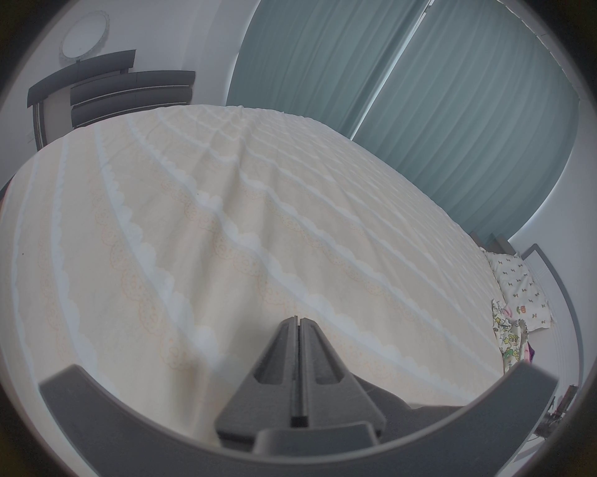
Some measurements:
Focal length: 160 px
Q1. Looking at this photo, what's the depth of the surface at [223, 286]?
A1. The depth is 10.7 cm.

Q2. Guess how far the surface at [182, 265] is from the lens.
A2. 10.3 cm or so.

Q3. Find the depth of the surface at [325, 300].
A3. I'd say 13.3 cm.

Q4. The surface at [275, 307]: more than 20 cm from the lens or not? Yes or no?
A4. No

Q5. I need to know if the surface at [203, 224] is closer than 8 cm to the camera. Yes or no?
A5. No

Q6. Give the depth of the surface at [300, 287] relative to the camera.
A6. Approximately 13.2 cm.

